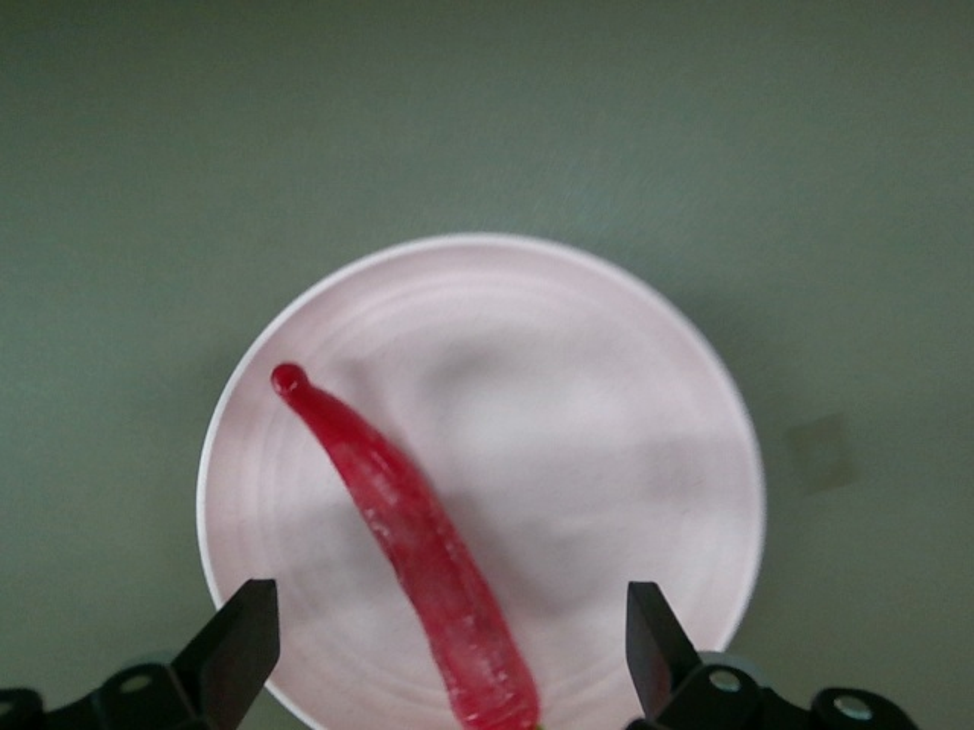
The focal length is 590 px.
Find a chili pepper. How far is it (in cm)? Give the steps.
Position in the image: (413, 549)
Opposite edges: (387, 559), (452, 523)
Size in the image = sqrt((452 - 387)**2 + (559 - 523)**2) = 74 px
Actual size ~ 2.6 cm
Distance from the camera = focal length * actual size / size in the image = 590 * 2.6 / 74 = 20.7 cm
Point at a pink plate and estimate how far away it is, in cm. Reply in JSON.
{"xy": [609, 382], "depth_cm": 21.8}
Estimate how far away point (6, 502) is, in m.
0.23
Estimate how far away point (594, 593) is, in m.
0.23
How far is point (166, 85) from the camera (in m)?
0.22
